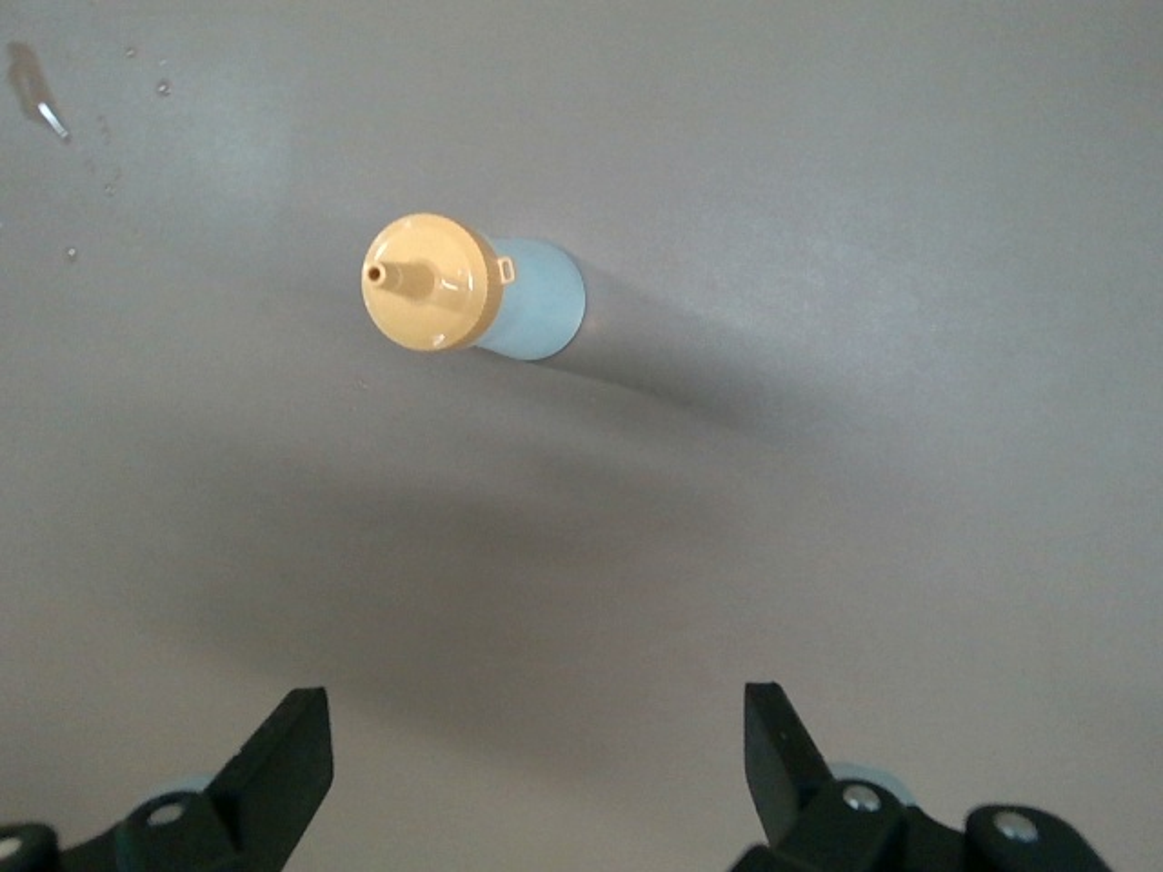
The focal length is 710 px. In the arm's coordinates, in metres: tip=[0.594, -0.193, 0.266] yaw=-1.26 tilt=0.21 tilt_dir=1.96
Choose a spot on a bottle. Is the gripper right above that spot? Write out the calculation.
Bottle: pixel (477, 293)
Spot straight below the gripper: (657, 477)
Gap right in the image: about -0.054 m
Gap up in the image: about 0.101 m
Image right, in the arm's axes = (cos(yaw), sin(yaw)) = (cos(-1.26), sin(-1.26)) = (0.306, -0.952)
Image up, in the arm's axes = (-sin(yaw), cos(yaw)) = (0.952, 0.306)
Move = gap right * image right + gap up * image up = -0.054 * (0.306, -0.952) + 0.101 * (0.952, 0.306) = (0.080, 0.082) m
New position = tip + move = (0.594, -0.193) + (0.080, 0.082) = (0.674, -0.111) m
Distance to move = sqrt(0.080^2 + 0.082^2) = 0.115 m
Lined up (within 0.02 m)? 0.115 >= 0.02, so no
